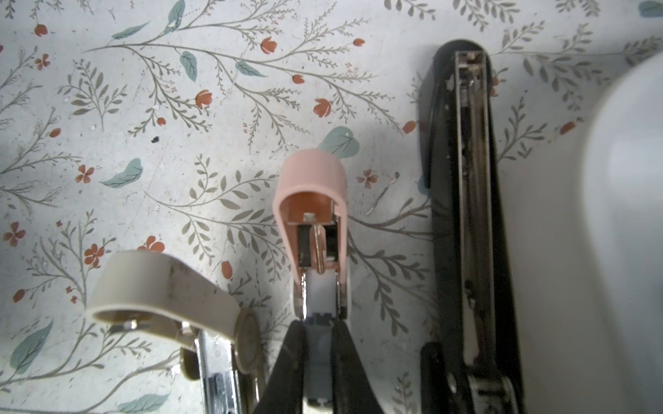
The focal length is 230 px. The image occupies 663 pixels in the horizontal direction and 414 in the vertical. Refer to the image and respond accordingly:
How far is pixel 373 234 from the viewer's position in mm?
127

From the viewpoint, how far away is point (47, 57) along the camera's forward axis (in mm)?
167

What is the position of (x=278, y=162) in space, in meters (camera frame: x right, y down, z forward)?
(-0.025, -0.022, 0.139)

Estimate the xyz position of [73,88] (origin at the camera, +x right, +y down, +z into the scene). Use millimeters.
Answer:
(-170, -74, 160)

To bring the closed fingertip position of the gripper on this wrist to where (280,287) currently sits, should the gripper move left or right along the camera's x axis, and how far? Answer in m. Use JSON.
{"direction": "left", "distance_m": 0.020}

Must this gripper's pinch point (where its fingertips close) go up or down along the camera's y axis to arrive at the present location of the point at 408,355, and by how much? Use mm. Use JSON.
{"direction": "down", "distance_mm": 22}

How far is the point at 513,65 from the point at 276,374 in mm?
188

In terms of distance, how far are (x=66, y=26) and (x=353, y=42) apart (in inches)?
8.28

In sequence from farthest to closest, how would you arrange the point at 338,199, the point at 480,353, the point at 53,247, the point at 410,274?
the point at 53,247 > the point at 410,274 > the point at 480,353 > the point at 338,199

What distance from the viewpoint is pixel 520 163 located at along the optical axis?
4.97 inches

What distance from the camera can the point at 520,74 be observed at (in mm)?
135

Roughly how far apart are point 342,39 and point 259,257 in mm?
137

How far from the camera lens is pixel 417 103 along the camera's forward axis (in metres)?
0.14

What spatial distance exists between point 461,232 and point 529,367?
53mm

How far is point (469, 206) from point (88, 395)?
0.704 feet

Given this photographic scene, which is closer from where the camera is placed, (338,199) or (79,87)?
(338,199)

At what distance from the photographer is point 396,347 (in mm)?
117

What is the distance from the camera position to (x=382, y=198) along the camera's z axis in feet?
0.43

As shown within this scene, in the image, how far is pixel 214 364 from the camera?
0.340 ft

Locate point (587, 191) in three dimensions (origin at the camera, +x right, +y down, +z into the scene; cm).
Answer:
(7.0, -0.2, 6.1)

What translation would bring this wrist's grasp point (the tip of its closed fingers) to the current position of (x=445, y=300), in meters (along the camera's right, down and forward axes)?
(0.058, -0.009, 0.010)

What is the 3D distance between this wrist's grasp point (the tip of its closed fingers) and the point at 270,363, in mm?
45

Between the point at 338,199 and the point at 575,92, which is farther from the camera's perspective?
the point at 575,92

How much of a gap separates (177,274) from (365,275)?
0.286 feet

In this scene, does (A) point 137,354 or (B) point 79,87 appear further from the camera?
(B) point 79,87

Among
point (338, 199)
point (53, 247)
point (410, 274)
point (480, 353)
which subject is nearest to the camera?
point (338, 199)

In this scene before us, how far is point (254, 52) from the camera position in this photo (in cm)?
15.2
